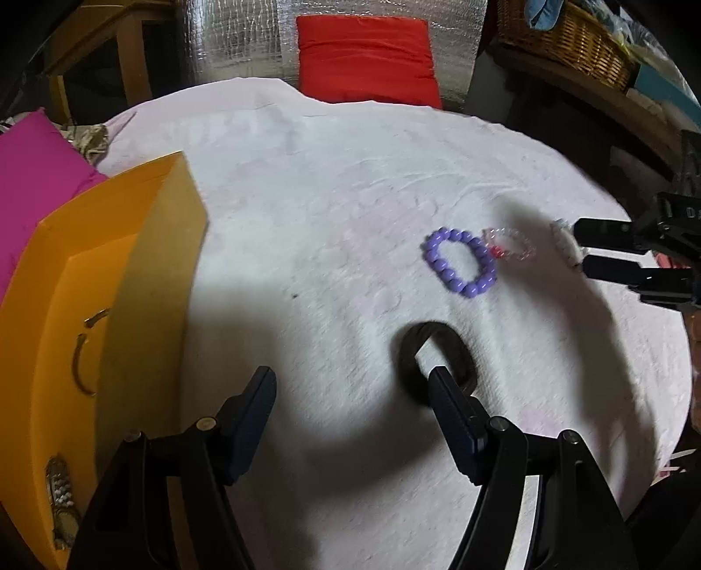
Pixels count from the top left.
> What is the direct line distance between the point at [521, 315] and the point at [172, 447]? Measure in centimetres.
~19.8 cm
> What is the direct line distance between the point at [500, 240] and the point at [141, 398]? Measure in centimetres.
~25.7 cm
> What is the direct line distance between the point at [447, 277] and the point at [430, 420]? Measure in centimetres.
~9.1 cm
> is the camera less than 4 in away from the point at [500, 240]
no
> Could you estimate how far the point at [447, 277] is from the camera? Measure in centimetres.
~16.7 cm
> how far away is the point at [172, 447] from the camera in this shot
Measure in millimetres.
~62 mm
